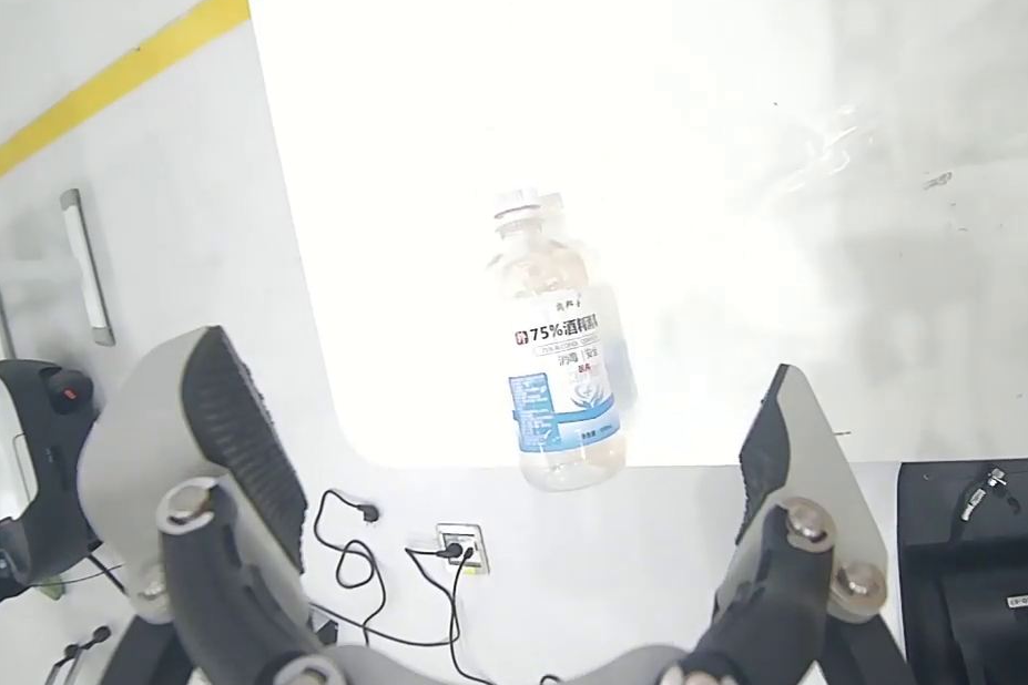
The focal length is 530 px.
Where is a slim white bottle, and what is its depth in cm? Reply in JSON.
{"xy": [561, 394], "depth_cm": 30.7}
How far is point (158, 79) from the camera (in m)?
1.339
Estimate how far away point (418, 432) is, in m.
0.421
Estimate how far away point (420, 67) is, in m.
0.363
